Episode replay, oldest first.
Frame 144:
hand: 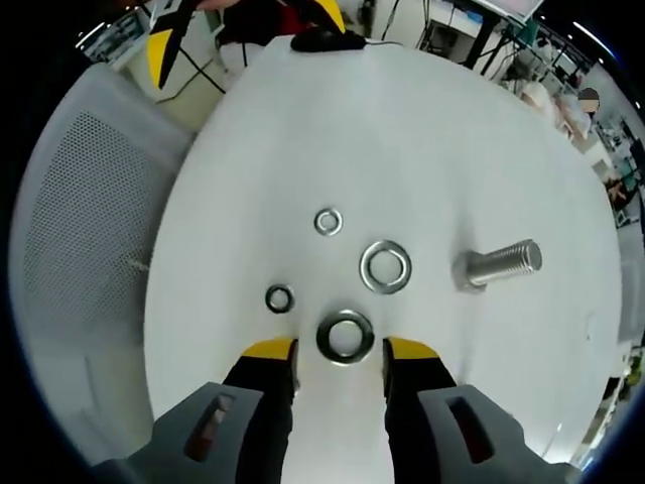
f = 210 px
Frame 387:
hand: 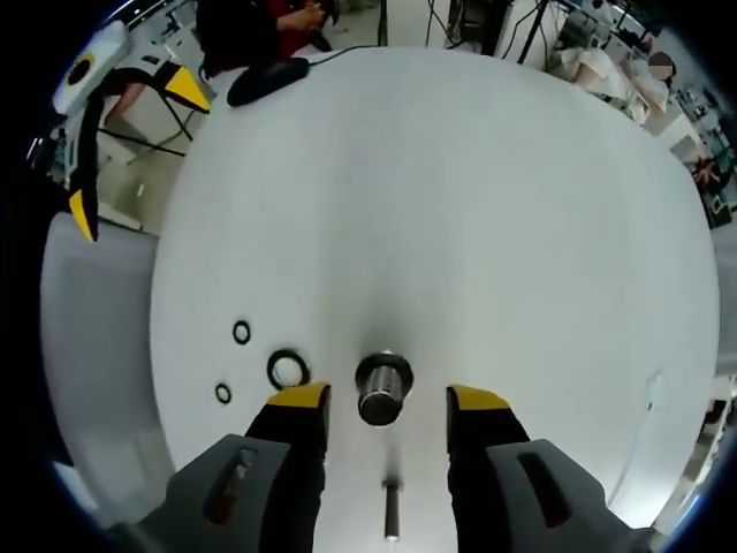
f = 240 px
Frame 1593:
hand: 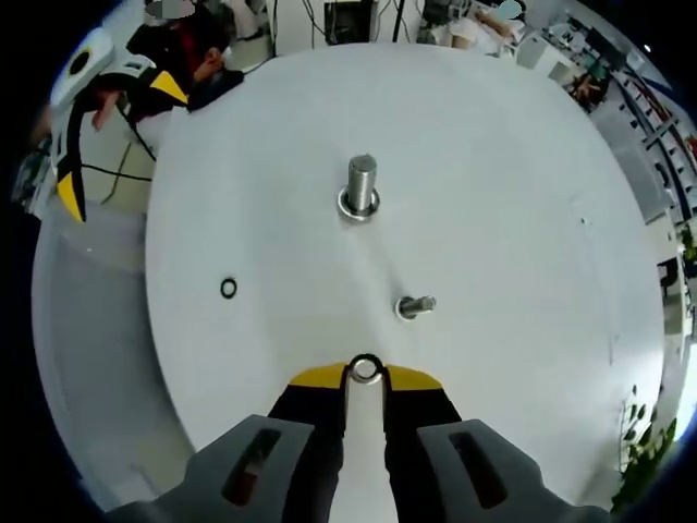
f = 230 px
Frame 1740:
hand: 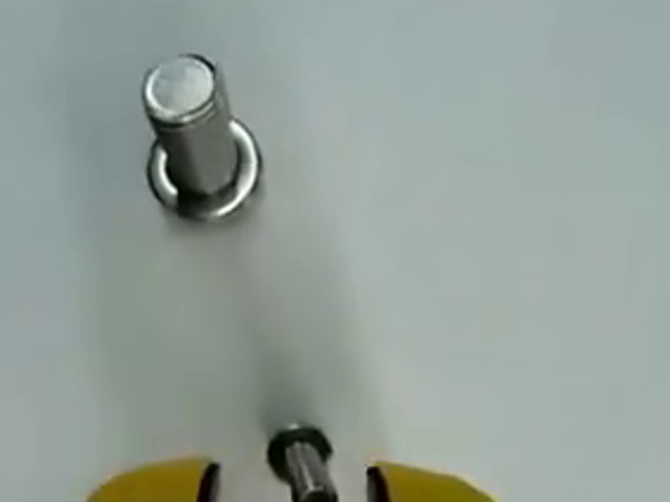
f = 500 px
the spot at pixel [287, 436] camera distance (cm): 15.1
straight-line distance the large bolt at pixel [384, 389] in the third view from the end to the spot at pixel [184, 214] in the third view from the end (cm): 24.8
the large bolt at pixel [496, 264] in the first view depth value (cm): 9.7
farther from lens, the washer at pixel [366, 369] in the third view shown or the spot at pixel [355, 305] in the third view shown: spot at pixel [355, 305] in the third view shown
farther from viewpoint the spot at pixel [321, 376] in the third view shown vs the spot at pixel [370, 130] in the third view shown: spot at pixel [370, 130] in the third view shown
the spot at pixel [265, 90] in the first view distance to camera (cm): 17.8
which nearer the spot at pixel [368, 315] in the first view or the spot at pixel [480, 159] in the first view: spot at pixel [368, 315] in the first view
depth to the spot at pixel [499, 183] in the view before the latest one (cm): 21.9
